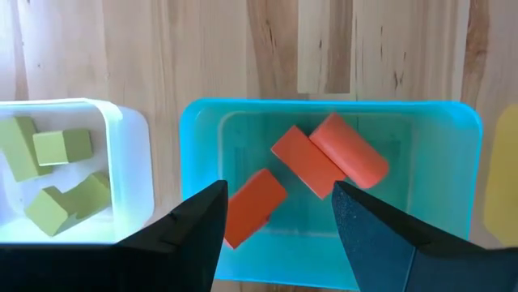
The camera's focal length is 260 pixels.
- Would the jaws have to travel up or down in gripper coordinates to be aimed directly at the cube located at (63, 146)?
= down
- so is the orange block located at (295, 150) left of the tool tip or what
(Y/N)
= N
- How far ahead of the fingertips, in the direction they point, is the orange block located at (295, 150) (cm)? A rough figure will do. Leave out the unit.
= 10
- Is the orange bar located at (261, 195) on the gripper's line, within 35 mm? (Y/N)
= N
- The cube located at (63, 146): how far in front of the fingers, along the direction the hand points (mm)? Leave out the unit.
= 118
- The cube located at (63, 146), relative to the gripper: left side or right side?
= left
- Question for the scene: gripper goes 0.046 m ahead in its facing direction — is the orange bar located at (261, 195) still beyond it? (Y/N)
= Y
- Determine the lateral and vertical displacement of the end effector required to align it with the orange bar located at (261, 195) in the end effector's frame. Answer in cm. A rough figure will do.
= left: 1, down: 5
